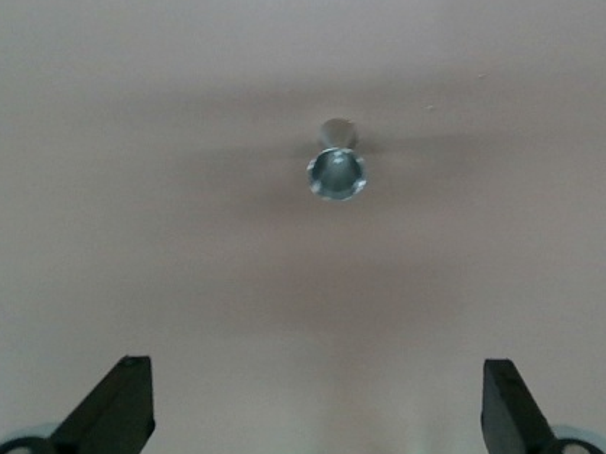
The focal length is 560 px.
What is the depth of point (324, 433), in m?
0.70
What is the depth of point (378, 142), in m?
0.59
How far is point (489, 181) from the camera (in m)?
0.60
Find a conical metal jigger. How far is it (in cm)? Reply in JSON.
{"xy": [337, 169], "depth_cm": 48.5}
